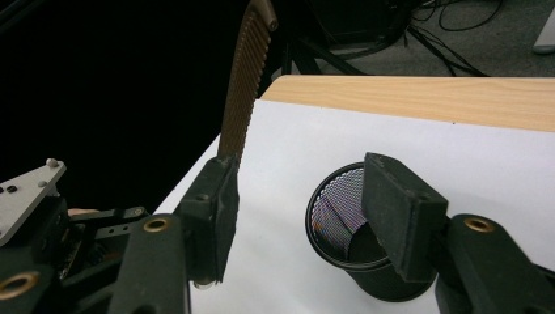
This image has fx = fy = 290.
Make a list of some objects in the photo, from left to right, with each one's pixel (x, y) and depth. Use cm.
1. black mesh pen holder: [337, 228]; 27.1 cm
2. black cable: [378, 46]; 156.3 cm
3. black cable: [426, 41]; 142.3 cm
4. white paper sheet: [503, 175]; 26.9 cm

